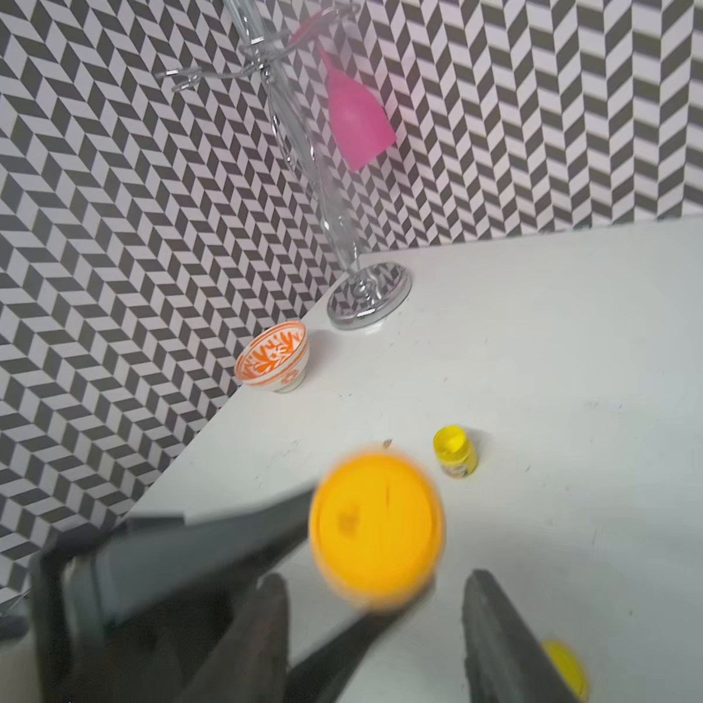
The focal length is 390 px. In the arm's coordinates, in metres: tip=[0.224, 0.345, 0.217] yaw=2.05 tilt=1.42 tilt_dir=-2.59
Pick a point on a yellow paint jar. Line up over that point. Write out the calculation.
Yellow paint jar: pixel (453, 451)
Spot straight below the gripper: (361, 591)
Error right in the picture: about 0.006 m
Error up in the picture: about 0.181 m
Picture right, in the arm's axes = (cos(yaw), sin(yaw)) = (cos(2.05), sin(2.05)) = (-0.461, 0.887)
Picture up, in the arm's axes = (-sin(yaw), cos(yaw)) = (-0.887, -0.461)
Move = error right * picture right + error up * picture up = 0.006 * (-0.461, 0.887) + 0.181 * (-0.887, -0.461) = (-0.163, -0.078) m
Target = tip + move = (0.224, 0.345) + (-0.163, -0.078) = (0.061, 0.267) m
Distance to move = sqrt((-0.163)^2 + (-0.078)^2) = 0.181 m
Lined up before the move (within 0.02 m)? 0.181 >= 0.02, so no
